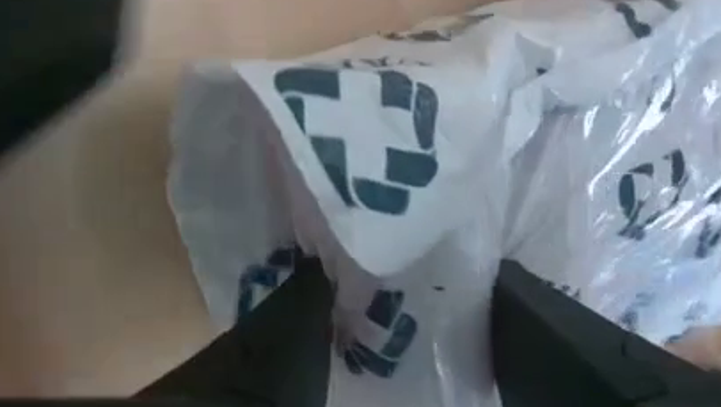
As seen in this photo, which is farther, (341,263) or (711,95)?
(711,95)

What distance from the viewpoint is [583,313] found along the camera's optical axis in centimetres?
8.1

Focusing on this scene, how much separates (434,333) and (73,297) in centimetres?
6.2

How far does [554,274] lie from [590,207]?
0.016 metres

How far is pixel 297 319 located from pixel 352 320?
0.051 ft

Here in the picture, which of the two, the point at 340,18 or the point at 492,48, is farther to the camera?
the point at 340,18

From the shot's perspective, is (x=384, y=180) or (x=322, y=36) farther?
(x=322, y=36)

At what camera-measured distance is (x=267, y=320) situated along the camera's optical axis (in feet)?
0.255

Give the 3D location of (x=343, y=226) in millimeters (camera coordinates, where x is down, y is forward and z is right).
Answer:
(3, 82, -2)

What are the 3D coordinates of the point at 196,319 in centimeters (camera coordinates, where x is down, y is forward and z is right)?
(2.3, 11.3, -3.2)

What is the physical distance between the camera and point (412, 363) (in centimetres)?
9.4

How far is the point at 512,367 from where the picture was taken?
90mm

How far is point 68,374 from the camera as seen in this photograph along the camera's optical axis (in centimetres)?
10.0

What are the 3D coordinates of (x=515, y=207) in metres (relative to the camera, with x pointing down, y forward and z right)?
(0.001, 0.104, 0.028)

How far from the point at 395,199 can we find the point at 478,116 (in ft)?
0.065

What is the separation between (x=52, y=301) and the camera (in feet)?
0.317

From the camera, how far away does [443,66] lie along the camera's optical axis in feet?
0.297

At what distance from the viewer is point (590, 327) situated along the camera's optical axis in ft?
0.250

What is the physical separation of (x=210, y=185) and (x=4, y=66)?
36mm

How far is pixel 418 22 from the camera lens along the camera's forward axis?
0.460ft

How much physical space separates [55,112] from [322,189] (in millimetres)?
47
